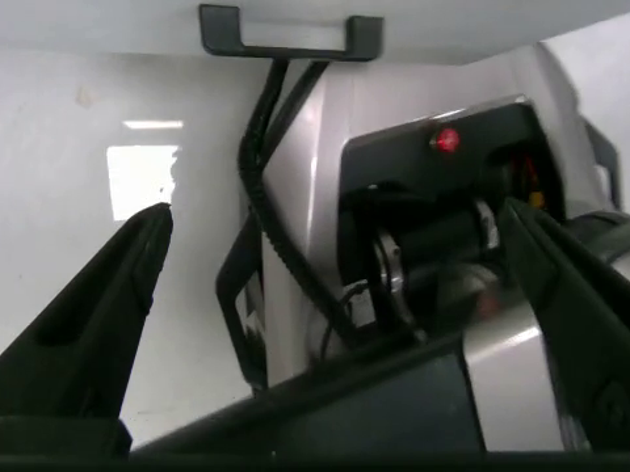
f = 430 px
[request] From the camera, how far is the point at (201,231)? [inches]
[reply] about 25.1 in
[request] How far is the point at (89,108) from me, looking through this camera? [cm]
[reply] about 55.8 cm
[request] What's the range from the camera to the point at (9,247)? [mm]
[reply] about 570 mm
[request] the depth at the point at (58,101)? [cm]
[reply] about 54.7 cm
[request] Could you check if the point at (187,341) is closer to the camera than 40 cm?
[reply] nope
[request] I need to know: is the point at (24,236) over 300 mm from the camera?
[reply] yep
